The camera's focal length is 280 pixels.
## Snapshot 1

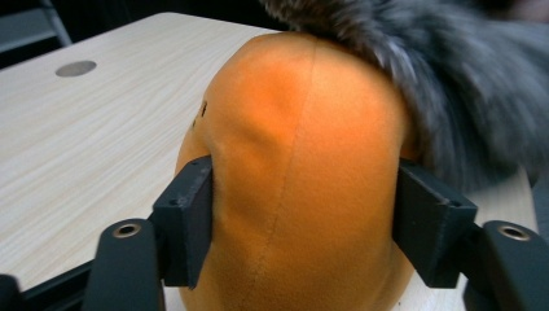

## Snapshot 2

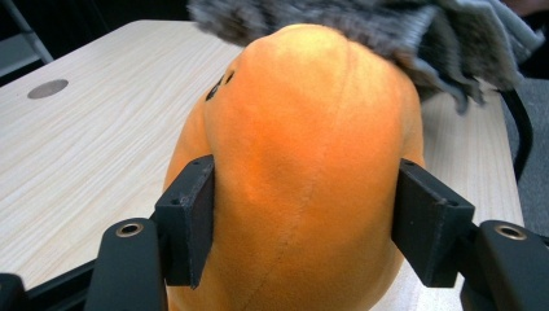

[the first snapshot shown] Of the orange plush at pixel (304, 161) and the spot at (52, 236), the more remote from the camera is the spot at (52, 236).
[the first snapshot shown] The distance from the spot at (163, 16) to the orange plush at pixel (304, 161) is 0.58m.
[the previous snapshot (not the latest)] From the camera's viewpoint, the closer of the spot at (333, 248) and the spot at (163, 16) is the spot at (333, 248).
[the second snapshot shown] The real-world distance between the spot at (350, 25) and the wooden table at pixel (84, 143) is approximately 0.28m.
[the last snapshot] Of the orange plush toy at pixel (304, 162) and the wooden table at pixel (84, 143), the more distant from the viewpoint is the wooden table.
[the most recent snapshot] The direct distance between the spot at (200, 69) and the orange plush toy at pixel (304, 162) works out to 0.33m.
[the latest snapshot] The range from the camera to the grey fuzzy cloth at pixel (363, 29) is 0.12m.
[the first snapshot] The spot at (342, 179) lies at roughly 0.07m from the camera.
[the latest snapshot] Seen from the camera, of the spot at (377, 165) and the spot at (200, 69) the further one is the spot at (200, 69).
